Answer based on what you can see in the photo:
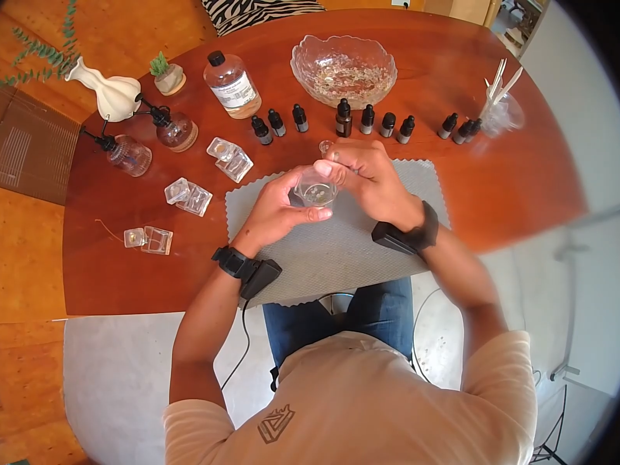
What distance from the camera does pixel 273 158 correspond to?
426mm

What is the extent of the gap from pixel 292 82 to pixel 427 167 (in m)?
0.314

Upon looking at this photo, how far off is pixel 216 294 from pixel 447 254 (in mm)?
336

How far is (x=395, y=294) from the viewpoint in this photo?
0.588 meters

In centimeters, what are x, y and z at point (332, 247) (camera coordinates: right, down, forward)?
(3.5, 2.3, 37.5)

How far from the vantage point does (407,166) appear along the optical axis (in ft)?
1.259

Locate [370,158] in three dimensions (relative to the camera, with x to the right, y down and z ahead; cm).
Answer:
(6.2, -7.3, 22.6)

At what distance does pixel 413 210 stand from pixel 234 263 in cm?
24.7

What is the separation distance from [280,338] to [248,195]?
0.382 meters

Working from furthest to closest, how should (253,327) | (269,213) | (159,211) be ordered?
(253,327) → (159,211) → (269,213)

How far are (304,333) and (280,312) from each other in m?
0.086

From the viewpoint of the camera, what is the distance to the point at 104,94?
14.11 inches

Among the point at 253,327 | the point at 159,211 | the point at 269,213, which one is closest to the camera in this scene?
the point at 269,213

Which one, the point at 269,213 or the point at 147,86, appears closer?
the point at 269,213

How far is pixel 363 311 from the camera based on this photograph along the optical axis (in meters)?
0.604

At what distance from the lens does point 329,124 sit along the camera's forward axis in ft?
1.408

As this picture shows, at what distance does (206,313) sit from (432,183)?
1.403ft

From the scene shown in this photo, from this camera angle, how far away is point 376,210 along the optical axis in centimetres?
25.1

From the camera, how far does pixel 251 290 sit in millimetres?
350

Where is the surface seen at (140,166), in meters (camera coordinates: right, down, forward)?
(-0.379, -0.159, 0.428)

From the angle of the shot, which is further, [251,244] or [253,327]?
[253,327]

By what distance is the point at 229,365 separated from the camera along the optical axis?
105.2 centimetres
